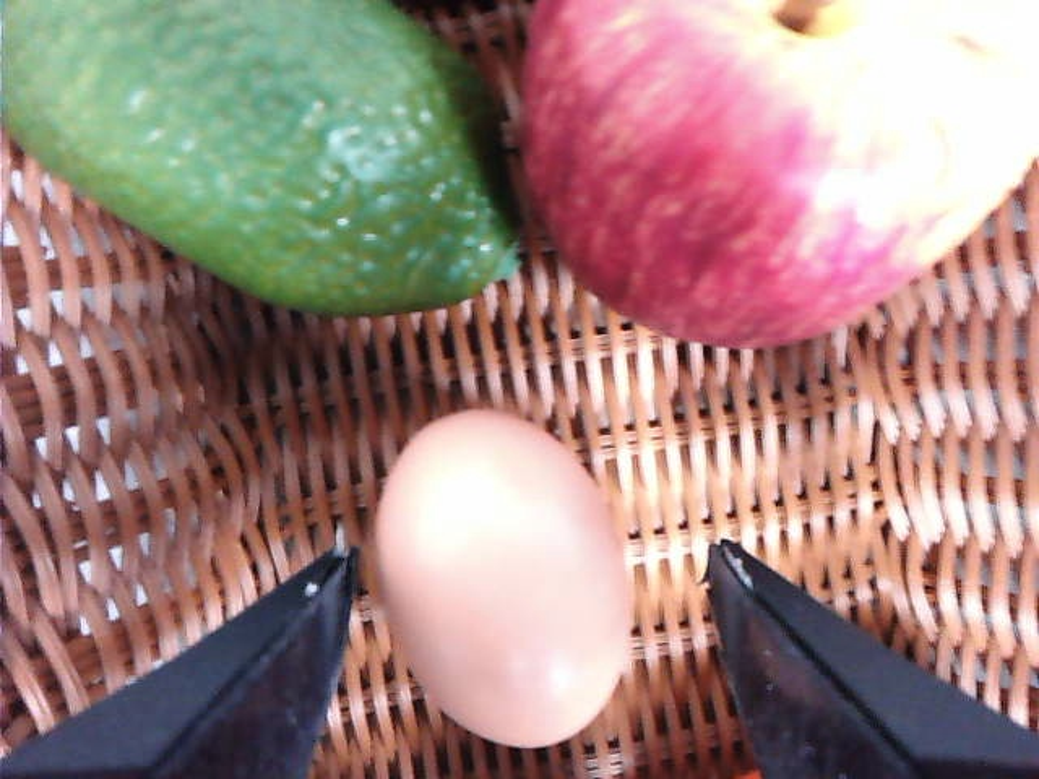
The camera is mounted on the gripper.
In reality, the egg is 4.1 cm wide.
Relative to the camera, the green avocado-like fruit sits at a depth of 9.9 cm.
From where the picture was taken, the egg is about 11.7 cm away.
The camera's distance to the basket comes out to 14.3 cm.
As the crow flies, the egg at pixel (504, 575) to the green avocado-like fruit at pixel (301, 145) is 7.0 cm.
